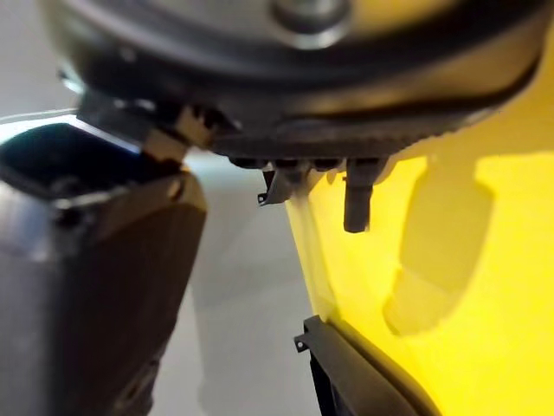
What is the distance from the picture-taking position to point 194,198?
6.9 cm

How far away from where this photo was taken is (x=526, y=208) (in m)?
0.10

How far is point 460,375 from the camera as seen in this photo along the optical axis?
14.4 centimetres

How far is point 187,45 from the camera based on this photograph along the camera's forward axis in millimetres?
43

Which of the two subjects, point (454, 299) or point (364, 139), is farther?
point (454, 299)

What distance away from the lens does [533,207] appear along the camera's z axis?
0.312 feet

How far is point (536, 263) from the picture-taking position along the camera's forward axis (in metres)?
0.10

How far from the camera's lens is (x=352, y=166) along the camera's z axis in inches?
5.64

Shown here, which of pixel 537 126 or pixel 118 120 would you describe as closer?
pixel 118 120

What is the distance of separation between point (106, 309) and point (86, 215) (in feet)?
0.07

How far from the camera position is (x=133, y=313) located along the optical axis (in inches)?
2.36

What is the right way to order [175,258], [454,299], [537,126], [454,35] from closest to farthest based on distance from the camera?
[454,35] < [175,258] < [537,126] < [454,299]

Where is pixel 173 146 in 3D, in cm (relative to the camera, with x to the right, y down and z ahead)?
(-2.5, -1.5, 6.0)

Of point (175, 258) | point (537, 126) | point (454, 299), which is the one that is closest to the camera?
point (175, 258)

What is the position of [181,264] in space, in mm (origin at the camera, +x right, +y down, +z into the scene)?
(-28, 14, 71)

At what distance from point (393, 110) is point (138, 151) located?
54 millimetres

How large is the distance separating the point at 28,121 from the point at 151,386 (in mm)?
1107

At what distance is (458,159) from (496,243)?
0.132 ft

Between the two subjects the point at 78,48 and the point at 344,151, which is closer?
the point at 78,48

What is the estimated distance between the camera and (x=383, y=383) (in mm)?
179

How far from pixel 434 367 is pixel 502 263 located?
9.1cm

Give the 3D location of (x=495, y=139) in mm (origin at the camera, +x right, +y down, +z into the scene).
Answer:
(84, -30, 104)

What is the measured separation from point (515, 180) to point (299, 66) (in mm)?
102
